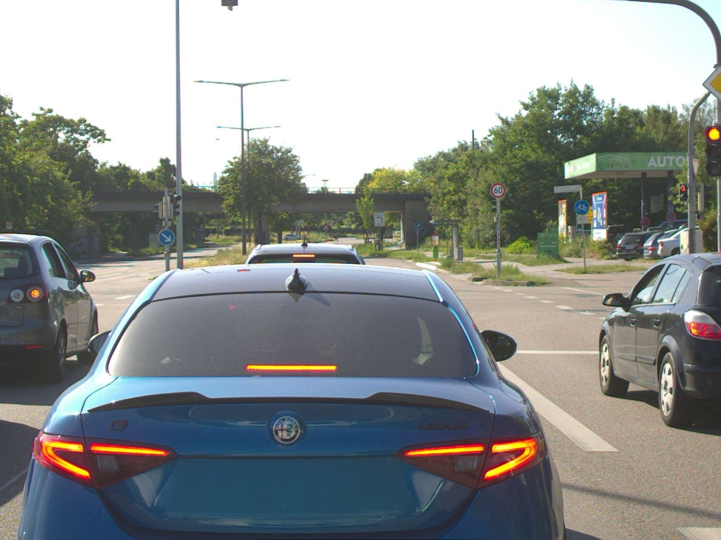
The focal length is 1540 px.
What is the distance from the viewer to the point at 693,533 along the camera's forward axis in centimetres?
825

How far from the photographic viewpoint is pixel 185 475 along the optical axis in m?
4.59

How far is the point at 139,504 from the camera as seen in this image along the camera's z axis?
460 centimetres

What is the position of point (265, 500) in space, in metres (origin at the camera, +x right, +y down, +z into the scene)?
(-0.28, 0.67, 4.53)

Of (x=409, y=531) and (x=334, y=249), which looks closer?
(x=409, y=531)

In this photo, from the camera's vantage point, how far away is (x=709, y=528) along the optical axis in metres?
8.31

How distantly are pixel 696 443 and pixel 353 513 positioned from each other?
25.1 ft

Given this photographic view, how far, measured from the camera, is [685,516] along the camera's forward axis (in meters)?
8.76

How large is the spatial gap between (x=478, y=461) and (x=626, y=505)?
4.67 metres

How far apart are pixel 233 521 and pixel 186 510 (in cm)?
14

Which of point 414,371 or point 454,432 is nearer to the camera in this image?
point 454,432

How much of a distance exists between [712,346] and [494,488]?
26.0 feet

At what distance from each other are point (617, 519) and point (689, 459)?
2.70 meters

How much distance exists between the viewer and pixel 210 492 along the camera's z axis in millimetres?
4382

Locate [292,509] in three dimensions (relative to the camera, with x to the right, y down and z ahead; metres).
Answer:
(-0.20, 0.71, 4.58)

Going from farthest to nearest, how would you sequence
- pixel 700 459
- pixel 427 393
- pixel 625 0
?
pixel 625 0, pixel 700 459, pixel 427 393

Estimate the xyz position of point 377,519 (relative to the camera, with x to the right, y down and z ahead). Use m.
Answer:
(0.05, 0.75, 4.63)

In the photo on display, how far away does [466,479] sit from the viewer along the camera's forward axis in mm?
4641

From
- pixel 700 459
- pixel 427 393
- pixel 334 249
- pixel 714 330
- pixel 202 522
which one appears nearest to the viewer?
pixel 202 522

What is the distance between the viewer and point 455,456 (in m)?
4.62

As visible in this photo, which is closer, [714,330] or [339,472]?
[339,472]

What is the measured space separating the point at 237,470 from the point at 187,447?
0.26 metres

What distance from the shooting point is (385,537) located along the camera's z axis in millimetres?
4557
